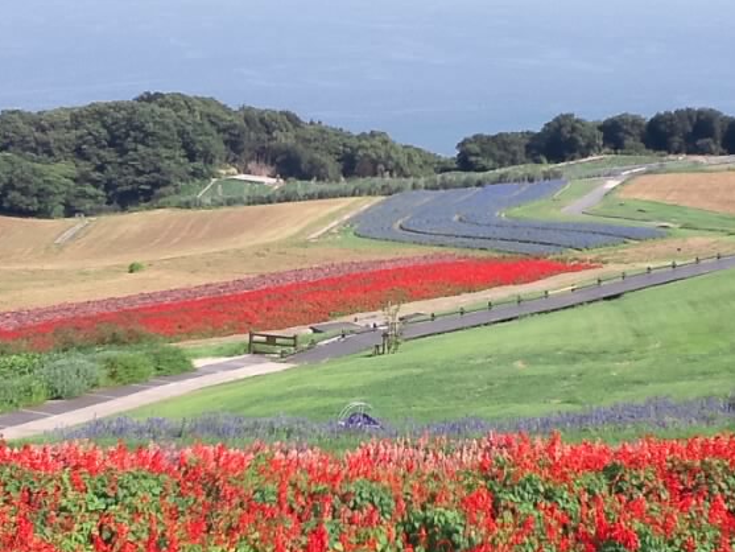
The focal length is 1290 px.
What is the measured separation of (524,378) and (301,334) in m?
16.6

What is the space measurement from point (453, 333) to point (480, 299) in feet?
33.7

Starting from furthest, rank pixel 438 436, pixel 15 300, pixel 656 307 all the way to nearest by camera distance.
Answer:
pixel 15 300
pixel 656 307
pixel 438 436

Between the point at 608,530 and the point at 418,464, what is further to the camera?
the point at 418,464

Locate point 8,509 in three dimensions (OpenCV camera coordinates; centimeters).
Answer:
(-361, 234, 1293)

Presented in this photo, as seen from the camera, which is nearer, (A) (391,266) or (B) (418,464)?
(B) (418,464)

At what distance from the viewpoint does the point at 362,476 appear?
13.6 meters

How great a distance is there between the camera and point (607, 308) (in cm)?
3910

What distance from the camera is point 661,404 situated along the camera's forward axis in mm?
20279

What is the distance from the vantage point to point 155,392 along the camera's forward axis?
1260 inches

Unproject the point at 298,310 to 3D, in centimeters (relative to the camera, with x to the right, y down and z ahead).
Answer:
(-249, 127, 4671)

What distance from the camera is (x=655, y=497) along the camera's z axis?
12.9 metres

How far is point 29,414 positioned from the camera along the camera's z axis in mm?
29018

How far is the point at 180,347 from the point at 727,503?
27671mm

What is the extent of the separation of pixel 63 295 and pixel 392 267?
1560 cm

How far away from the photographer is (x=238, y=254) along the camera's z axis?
75.5 metres

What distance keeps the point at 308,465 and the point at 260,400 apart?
12881 millimetres

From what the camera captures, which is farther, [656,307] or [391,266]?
[391,266]

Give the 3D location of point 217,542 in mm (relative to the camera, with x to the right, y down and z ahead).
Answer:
(-1383, 2444, 11813)

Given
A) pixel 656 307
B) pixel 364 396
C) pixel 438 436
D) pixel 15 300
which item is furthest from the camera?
pixel 15 300

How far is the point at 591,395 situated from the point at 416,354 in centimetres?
1051

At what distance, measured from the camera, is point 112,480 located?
13.5 metres

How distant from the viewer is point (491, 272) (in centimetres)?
5549
